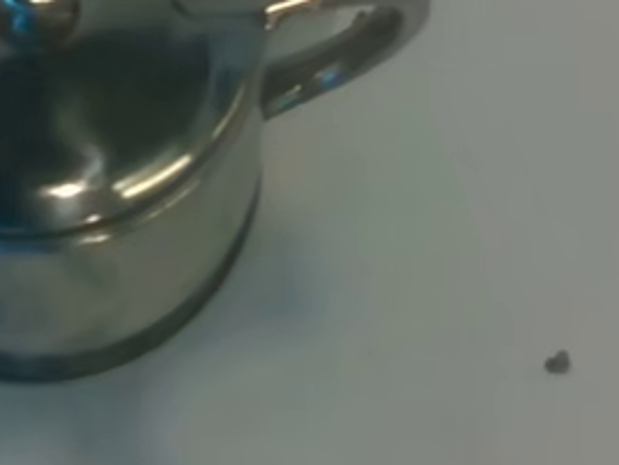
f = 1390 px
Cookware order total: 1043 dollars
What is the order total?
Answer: The cookware order total is 1043 dollars.
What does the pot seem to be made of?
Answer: Shiny metal, likely stainless steel
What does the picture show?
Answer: A shiny, lidded metal pot with a loop handle sits partly in view on a plain pale surface, with a small dark speck nearby.
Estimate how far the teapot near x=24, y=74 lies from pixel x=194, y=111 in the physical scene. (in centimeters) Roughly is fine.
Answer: ~3 centimetres
